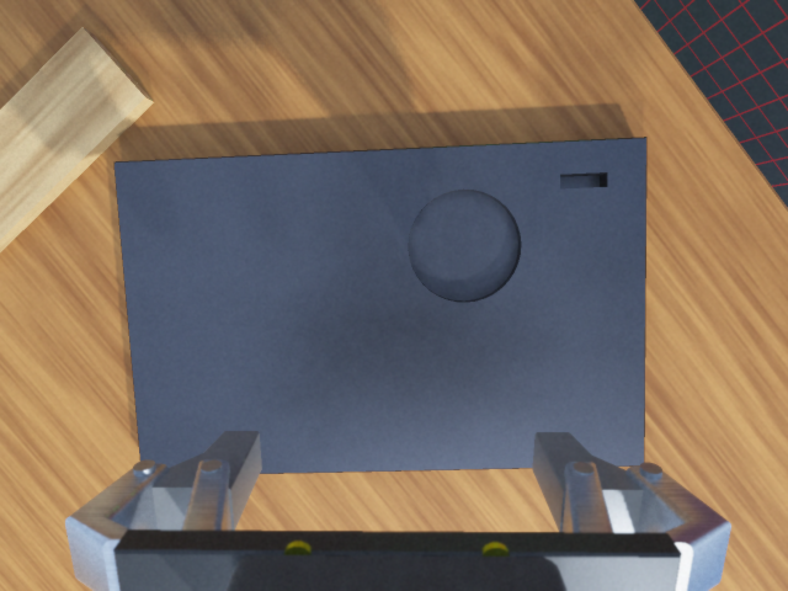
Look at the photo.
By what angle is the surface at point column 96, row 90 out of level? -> 0 degrees
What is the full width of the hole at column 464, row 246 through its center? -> 3.8 cm
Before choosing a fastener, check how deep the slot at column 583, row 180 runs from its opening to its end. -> 0.7 cm
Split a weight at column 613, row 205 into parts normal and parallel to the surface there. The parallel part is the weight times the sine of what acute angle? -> 0 degrees
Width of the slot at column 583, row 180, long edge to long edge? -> 0.5 cm
